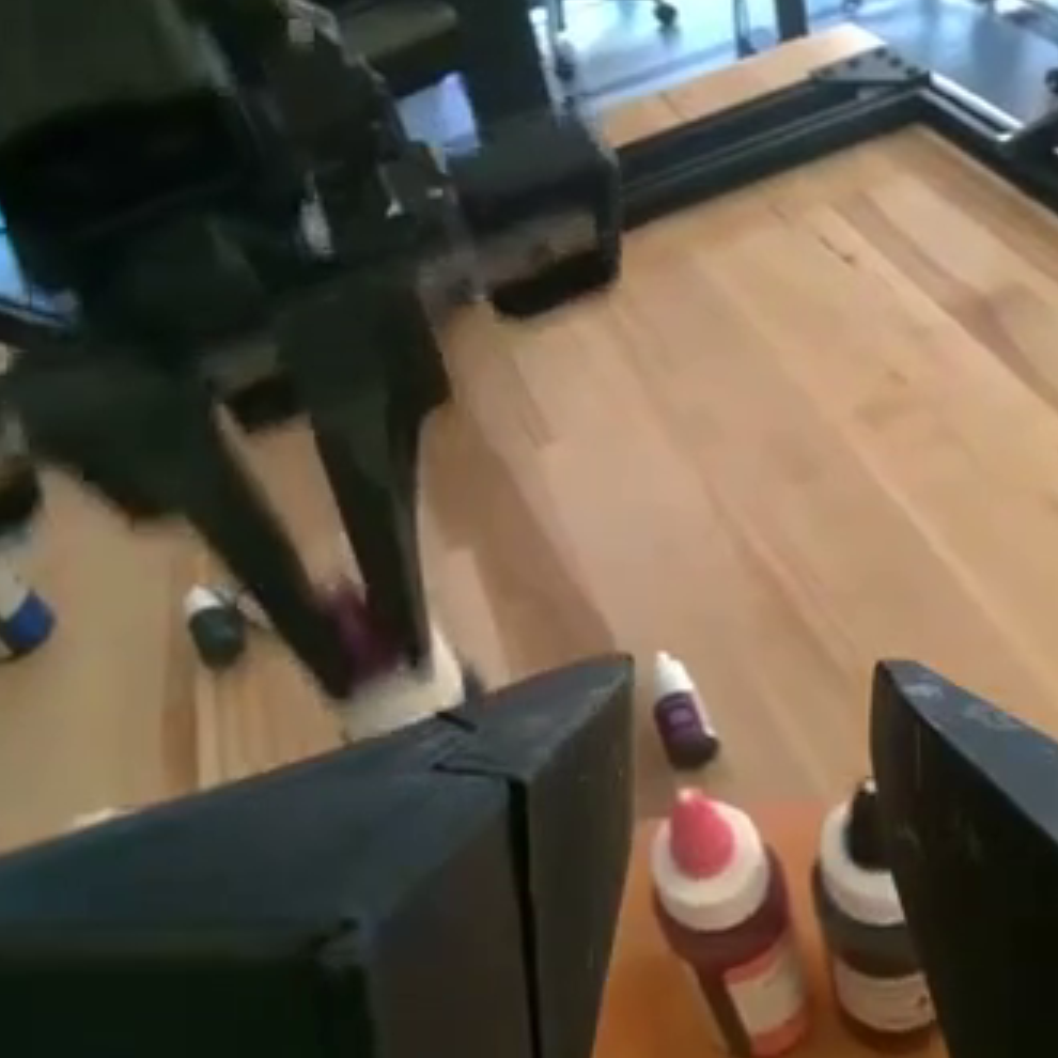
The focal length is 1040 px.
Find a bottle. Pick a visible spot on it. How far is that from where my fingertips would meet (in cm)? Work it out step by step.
Where the fingertips would meet: pixel (770, 698), depth: about 10.9 cm
Bottle: pixel (722, 899), depth: about 23.9 cm
Ahead = object depth - fingertip depth = 23.9 - 10.9 = 13.0 cm
Right of the fingertips: about 0.2 cm
Down from the fingertips: about 6.9 cm
Distance = sqrt(ahead^2 + right^2 + down^2) = sqrt(13.0^2 + 0.2^2 + 6.9^2) = 14.7 cm
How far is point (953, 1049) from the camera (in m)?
0.085
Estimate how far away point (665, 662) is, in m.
0.397
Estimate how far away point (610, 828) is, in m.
0.088
